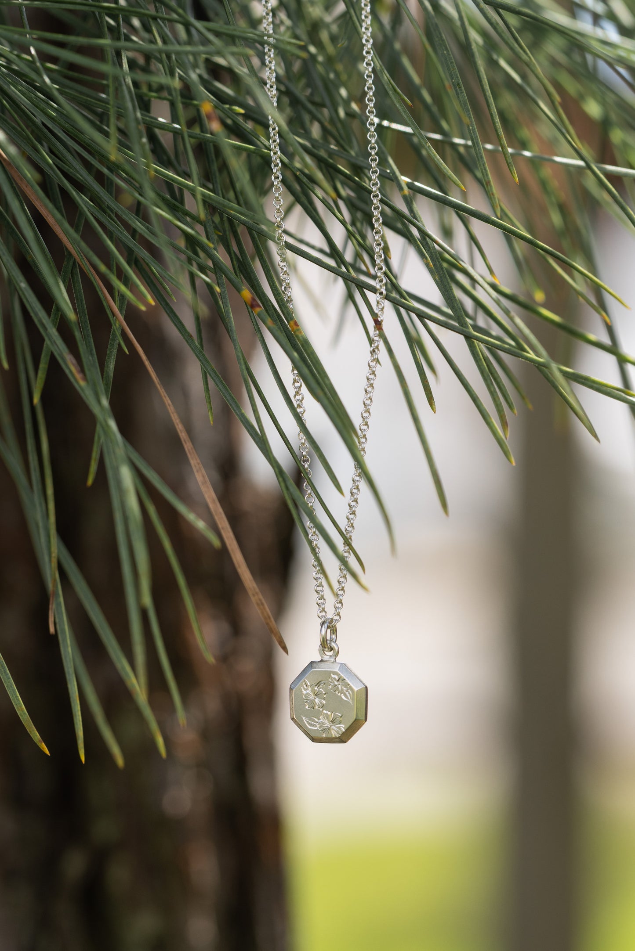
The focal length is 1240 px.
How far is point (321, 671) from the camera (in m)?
0.186
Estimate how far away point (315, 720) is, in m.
0.185
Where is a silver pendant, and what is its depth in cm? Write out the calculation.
Pixel: (328, 696)
Endpoints: (324, 621), (330, 742)
Span in pixels = sqrt((330 - 324)**2 + (742 - 621)**2) = 121 px
Actual span ~ 1.8 cm
Distance = focal length * actual span / span in pixels = 1240 * 1.8 / 121 = 18.4 cm
